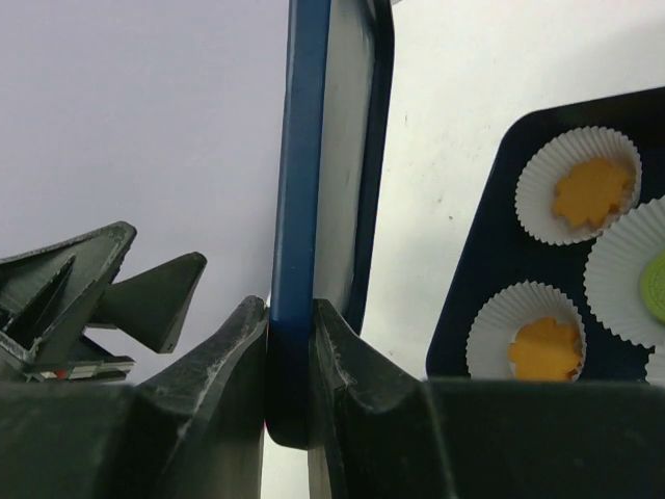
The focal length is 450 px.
Could you work out the distance between the spot at pixel (272, 74) and the spot at pixel (409, 329)?
[A] 91.6cm [B] 65.1cm [C] 128.8cm [D] 46.3cm
Answer: D
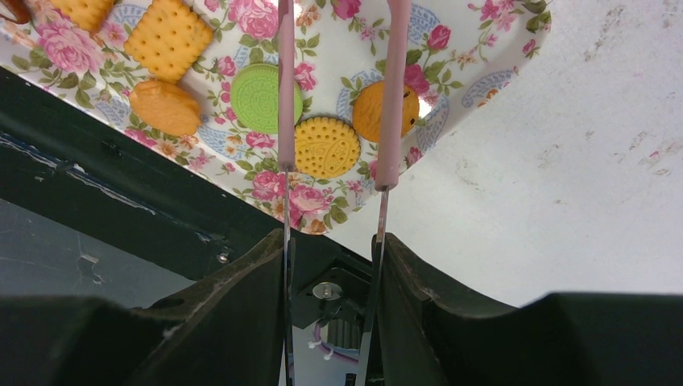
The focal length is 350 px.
Could you work out the distance between the spot at pixel (307, 233) and the spot at pixel (536, 71)?
[A] 12.3cm [B] 20.8cm
Answer: B
